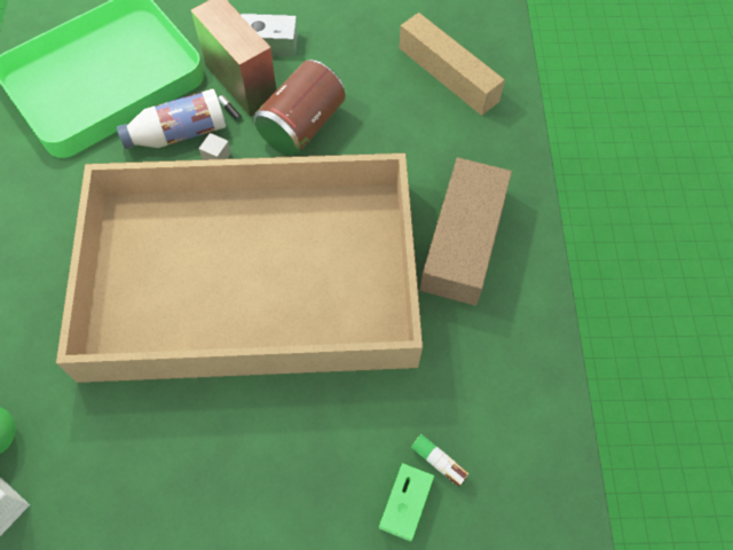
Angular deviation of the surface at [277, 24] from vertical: 89 deg
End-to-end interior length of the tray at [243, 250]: 14.7 in
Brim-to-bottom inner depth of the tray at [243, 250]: 2.2 in
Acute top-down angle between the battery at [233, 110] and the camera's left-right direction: 52 deg
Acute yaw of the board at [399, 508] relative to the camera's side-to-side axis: 69 deg
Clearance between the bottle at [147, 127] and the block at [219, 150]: 0.4 in
